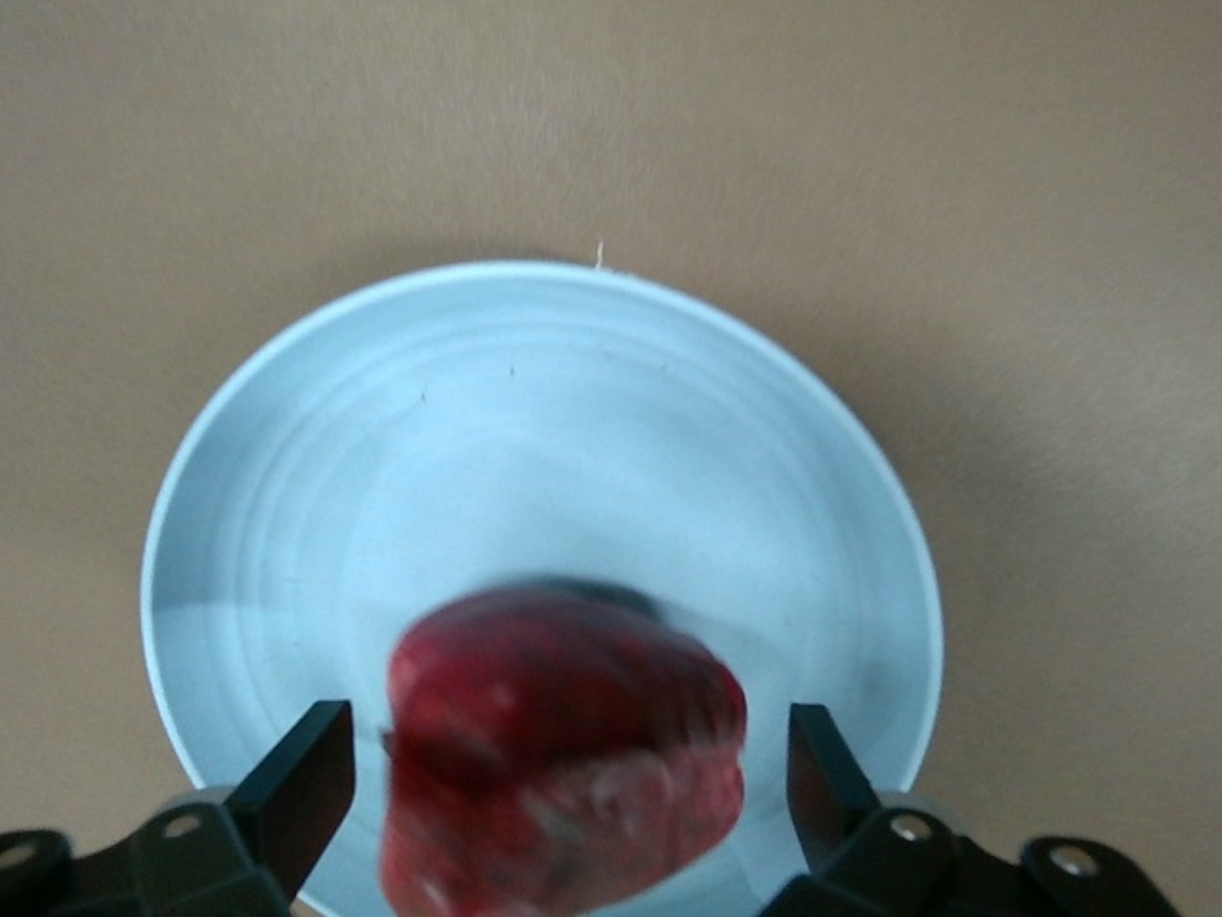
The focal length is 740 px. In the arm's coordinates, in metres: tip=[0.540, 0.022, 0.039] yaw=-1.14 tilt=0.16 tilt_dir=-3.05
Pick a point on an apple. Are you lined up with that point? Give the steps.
Apple: pixel (564, 757)
Spot straight below the gripper: (570, 746)
Gap right in the image ≈ 0.002 m
Gap up in the image ≈ 0.014 m
Image right, in the arm's axes = (cos(yaw), sin(yaw)) = (cos(-1.14), sin(-1.14)) = (0.418, -0.909)
Image up, in the arm's axes = (-sin(yaw), cos(yaw)) = (0.909, 0.418)
Move = gap right × image right + gap up × image up = 0.002 × (0.418, -0.909) + 0.014 × (0.909, 0.418) = (0.014, 0.004) m
New position = tip + move = (0.540, 0.022) + (0.014, 0.004) = (0.554, 0.026) m
Length of the move = √(0.014² + 0.004²) = 0.015 m
Lined up (within 0.02 m)? 0.015 < 0.02, so yes
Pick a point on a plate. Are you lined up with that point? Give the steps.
Plate: pixel (535, 440)
Spot straight below the gripper: (570, 746)
Gap right in the image ≈ -0.011 m
Gap up in the image ≈ 0.061 m
Image right, in the arm's axes = (cos(yaw), sin(yaw)) = (cos(-1.14), sin(-1.14)) = (0.418, -0.909)
Image up, in the arm's axes = (-sin(yaw), cos(yaw)) = (0.909, 0.418)
Move = gap right × image right + gap up × image up = -0.011 × (0.418, -0.909) + 0.061 × (0.909, 0.418) = (0.051, 0.035) m
New position = tip + move = (0.540, 0.022) + (0.051, 0.035) = (0.591, 0.057) m
Length of the move = √(0.051² + 0.035²) = 0.062 m
Lined up (within 0.02 m)? 0.062 ≥ 0.02, so no
